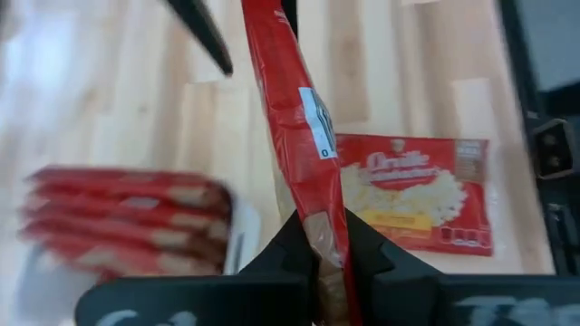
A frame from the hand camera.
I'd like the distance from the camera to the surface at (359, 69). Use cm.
34.9
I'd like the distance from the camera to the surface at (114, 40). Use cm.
45.4
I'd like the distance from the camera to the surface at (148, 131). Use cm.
40.3
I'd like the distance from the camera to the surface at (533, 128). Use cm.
29.2
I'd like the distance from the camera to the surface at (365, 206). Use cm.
29.2
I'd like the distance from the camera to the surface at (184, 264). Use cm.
22.2
